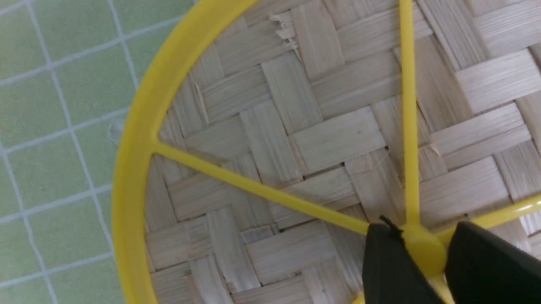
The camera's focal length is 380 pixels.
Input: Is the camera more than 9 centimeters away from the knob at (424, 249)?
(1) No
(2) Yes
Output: (2)
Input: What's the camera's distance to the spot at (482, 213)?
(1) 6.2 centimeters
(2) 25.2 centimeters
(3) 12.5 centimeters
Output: (3)
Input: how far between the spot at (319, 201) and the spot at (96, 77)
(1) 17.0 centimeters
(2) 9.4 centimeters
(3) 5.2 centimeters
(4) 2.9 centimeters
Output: (1)
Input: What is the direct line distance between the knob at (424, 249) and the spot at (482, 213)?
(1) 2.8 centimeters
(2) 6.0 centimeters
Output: (1)
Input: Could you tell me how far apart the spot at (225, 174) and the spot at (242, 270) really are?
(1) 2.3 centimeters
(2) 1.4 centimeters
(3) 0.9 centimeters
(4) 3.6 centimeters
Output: (4)
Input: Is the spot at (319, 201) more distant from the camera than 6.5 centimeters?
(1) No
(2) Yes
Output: (2)
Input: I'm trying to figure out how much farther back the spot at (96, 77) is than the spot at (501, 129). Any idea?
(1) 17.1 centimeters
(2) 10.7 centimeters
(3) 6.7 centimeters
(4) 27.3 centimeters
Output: (2)
